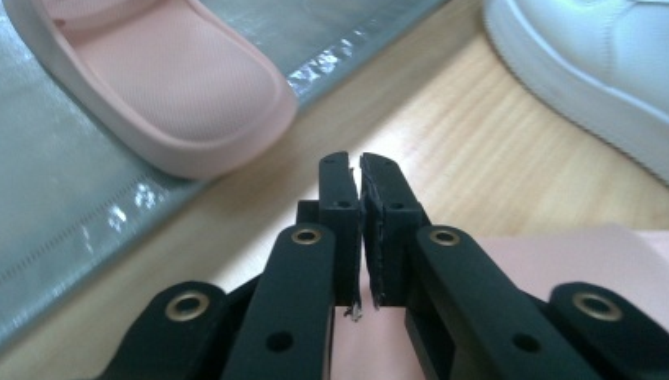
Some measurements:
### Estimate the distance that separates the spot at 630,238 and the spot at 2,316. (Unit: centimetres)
31.7

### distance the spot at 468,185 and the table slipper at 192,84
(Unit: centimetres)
16.5

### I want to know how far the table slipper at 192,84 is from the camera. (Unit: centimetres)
18.7

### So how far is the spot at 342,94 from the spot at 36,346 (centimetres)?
20.9

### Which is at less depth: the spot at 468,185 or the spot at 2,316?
spot at 2,316

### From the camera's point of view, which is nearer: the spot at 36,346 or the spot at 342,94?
spot at 36,346

